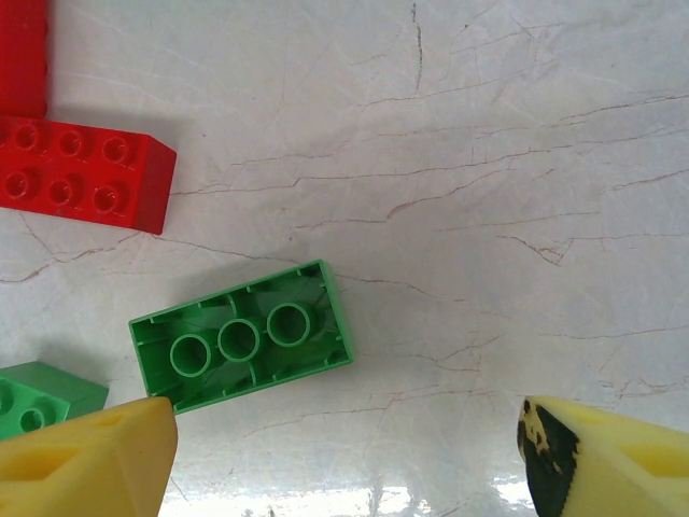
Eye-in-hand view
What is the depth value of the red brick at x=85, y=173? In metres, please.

The camera is 0.138 m from the red brick at x=85, y=173.

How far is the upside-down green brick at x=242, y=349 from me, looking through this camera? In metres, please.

The upside-down green brick at x=242, y=349 sits about 0.134 m away.

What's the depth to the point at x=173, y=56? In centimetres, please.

15.9 cm, roughly.

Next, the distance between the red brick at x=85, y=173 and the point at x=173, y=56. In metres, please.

Roughly 0.057 m in a straight line.

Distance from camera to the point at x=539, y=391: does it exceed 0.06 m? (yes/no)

yes

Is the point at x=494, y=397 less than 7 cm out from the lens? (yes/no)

no

